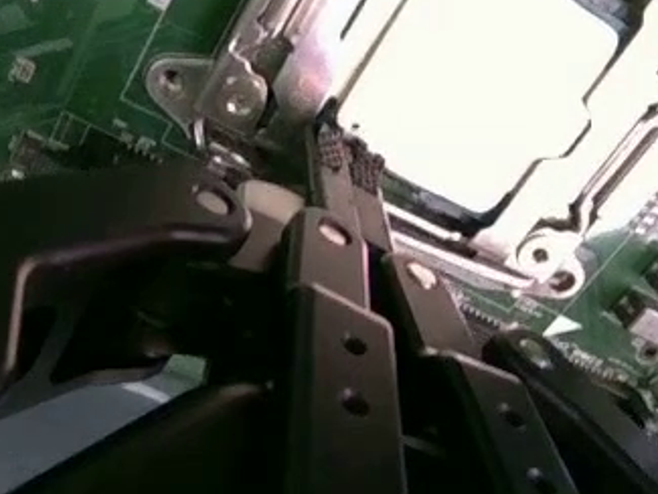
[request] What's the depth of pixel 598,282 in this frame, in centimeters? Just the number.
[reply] 18.1
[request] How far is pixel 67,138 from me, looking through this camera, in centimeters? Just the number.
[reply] 15.3
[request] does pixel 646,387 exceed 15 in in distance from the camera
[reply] No.
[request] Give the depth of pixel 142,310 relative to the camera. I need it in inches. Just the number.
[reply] 4.2
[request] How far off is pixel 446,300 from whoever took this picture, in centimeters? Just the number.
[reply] 12.3
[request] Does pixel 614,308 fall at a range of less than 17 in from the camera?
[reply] Yes.
